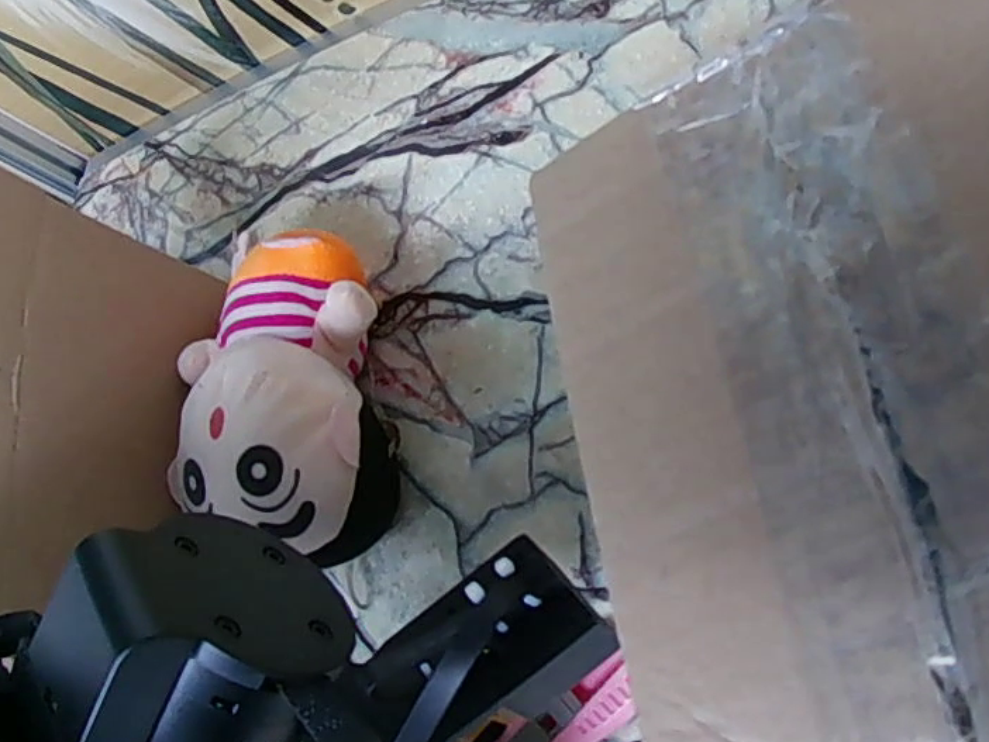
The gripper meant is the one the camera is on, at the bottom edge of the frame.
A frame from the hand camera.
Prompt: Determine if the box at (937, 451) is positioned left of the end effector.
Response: no

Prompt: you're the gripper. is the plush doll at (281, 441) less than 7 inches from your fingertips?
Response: no

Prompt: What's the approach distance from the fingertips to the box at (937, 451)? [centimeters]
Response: around 6.7 centimeters

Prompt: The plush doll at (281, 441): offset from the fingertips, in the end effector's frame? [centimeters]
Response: 14.6 centimeters left; 15.3 centimeters down; 24.0 centimeters forward

